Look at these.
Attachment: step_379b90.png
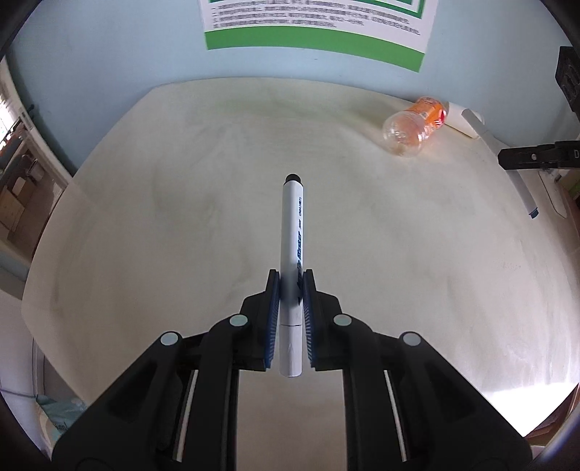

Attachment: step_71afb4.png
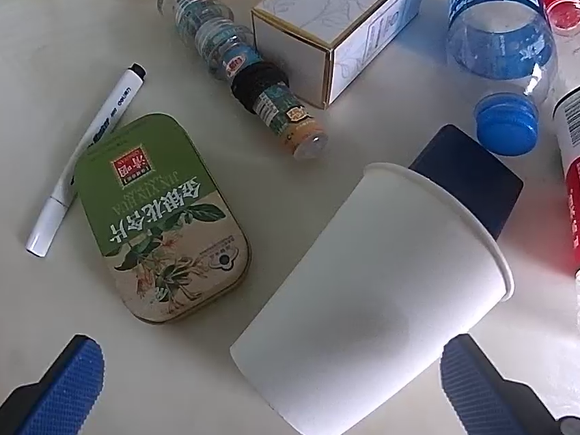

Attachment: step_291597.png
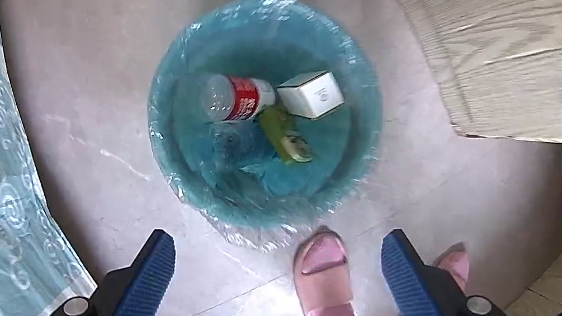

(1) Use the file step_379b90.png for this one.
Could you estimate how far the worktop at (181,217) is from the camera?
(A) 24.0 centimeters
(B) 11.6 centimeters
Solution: A
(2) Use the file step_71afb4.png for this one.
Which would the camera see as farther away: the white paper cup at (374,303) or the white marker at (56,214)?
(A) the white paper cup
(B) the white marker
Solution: B
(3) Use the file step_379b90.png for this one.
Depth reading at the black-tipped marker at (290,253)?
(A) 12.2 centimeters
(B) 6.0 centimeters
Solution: A
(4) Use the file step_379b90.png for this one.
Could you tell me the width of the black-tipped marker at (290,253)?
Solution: 1.2 centimeters
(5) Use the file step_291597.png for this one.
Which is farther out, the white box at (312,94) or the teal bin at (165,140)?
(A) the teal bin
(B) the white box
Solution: B
